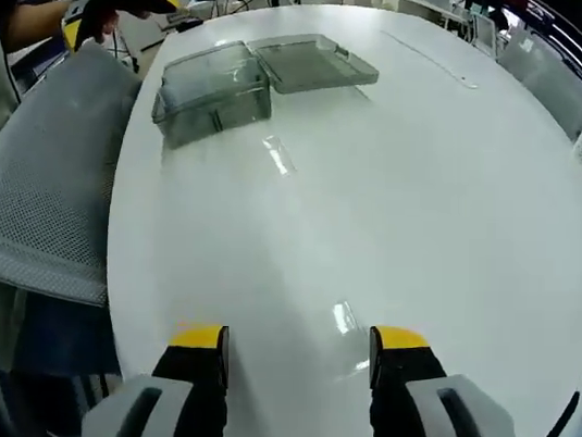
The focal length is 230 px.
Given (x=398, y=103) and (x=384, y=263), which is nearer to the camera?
(x=384, y=263)

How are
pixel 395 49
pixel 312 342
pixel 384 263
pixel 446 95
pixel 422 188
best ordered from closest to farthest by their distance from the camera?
pixel 312 342 → pixel 384 263 → pixel 422 188 → pixel 446 95 → pixel 395 49

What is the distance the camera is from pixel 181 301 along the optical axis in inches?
5.47

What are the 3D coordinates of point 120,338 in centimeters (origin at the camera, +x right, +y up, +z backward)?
(-13.4, -9.2, -12.3)

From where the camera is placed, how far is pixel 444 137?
0.209 meters

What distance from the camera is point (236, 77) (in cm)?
21.3

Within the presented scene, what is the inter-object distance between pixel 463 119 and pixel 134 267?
16.46 inches

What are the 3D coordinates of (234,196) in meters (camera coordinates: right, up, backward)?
(-0.045, 0.018, -0.177)

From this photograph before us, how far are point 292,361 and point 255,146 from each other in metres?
0.177

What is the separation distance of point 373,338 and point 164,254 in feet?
0.501

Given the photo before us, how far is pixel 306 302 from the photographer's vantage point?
0.137m

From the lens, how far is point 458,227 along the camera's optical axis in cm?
15.6

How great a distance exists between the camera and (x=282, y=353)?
0.401 feet

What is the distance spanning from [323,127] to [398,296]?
16.5cm

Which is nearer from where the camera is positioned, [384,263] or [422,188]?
[384,263]

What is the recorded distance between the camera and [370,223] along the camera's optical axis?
0.161 metres

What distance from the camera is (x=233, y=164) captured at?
0.634ft
